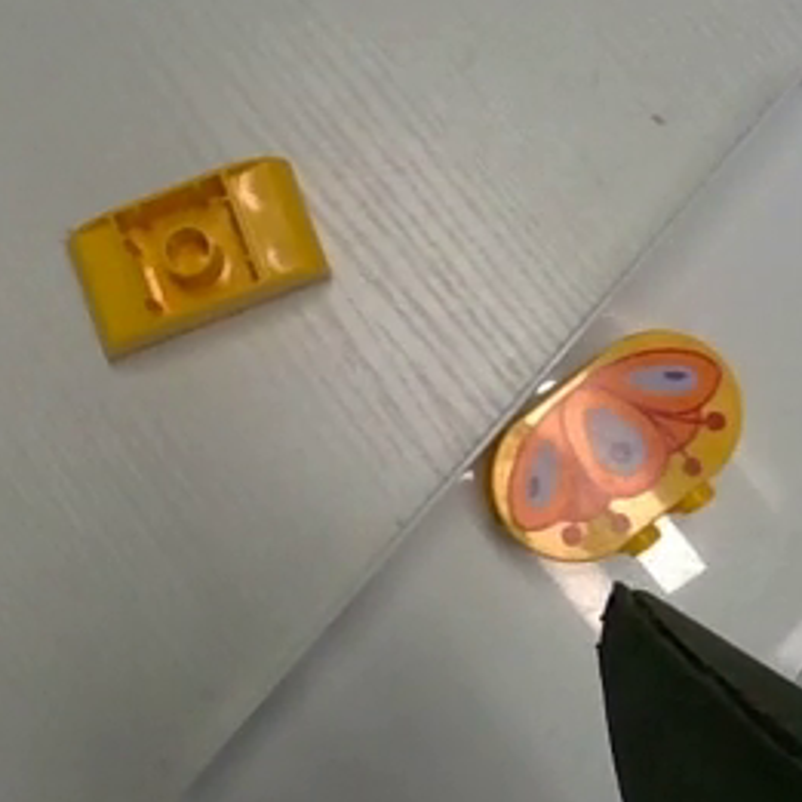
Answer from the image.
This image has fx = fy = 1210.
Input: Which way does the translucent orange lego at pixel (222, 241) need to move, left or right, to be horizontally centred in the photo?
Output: Right
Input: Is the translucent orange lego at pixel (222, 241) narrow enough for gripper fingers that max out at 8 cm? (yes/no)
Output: Yes
